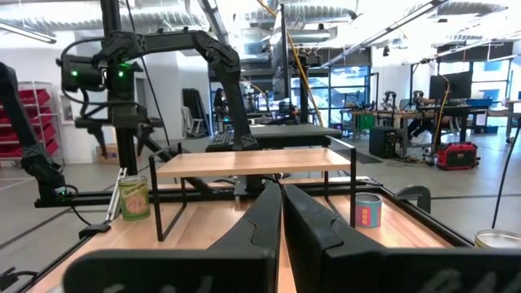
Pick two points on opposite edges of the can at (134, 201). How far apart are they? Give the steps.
Actual span ≈ 11.0 cm
Edge pixels: (131, 175), (137, 219)
Apparent span = √((137 - 131)² + (219 - 175)²) = 44 px
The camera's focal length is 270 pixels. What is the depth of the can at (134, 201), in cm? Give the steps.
Distance from the camera = focal length × actual span / apparent span = 270 × 11.0 / 44 = 67.5 cm
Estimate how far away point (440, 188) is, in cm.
325.3
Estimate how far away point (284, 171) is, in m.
0.525
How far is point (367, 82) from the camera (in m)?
5.463
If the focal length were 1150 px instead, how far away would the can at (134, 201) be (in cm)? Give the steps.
Distance from the camera = focal length × actual span / apparent span = 1150 × 11.0 / 44 = 287.5 cm
